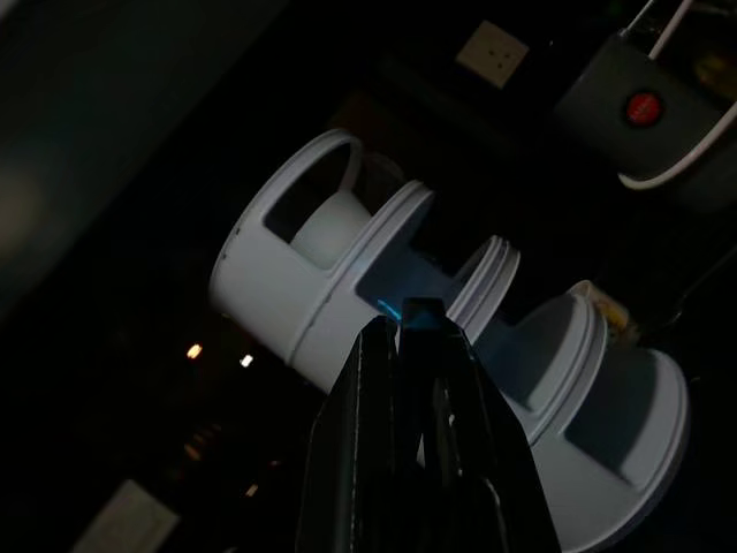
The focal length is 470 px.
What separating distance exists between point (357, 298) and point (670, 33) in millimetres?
483

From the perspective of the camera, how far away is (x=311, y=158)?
1.339 ft

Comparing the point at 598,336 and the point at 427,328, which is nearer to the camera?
the point at 427,328

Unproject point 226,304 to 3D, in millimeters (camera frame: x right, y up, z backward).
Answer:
(-132, -29, -422)

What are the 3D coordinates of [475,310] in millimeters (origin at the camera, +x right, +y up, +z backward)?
(81, -30, -371)

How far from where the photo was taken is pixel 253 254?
1.306 ft

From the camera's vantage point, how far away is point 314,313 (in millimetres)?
390

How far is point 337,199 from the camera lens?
42.8 cm

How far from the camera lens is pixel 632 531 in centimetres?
36.8

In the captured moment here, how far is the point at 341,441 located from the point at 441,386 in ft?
0.063

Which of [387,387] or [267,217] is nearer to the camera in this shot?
[387,387]

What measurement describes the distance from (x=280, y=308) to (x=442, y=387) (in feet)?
1.093

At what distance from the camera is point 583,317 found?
14.68 inches

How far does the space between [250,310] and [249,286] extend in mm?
22

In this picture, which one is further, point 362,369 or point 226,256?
point 226,256

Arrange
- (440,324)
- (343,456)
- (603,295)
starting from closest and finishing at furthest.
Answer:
(343,456)
(440,324)
(603,295)

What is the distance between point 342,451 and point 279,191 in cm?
35.2

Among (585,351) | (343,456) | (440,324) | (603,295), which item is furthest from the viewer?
(603,295)

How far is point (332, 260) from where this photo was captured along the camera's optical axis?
1.316 ft

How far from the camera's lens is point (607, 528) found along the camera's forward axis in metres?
0.344

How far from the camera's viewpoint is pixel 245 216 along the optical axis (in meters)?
0.404

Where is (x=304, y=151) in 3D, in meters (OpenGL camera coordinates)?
(-0.060, 0.107, -0.414)

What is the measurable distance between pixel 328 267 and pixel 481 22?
2.051 feet
